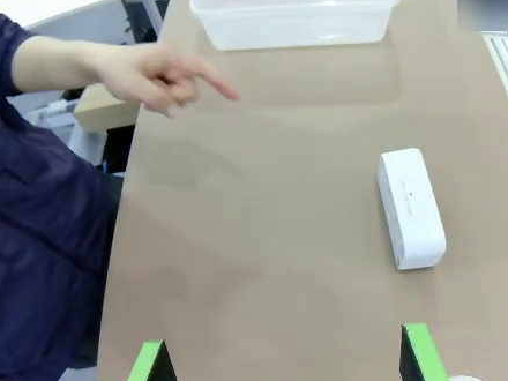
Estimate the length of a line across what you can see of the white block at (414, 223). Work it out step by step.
Real size ≈ 14.0 cm
Edges: (398, 151), (424, 268)
Size in pixels = √((424 − 398)² + (268 − 151)²) = 120 px
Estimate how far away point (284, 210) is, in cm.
53.7
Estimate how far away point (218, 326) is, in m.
0.483
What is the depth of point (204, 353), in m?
0.470
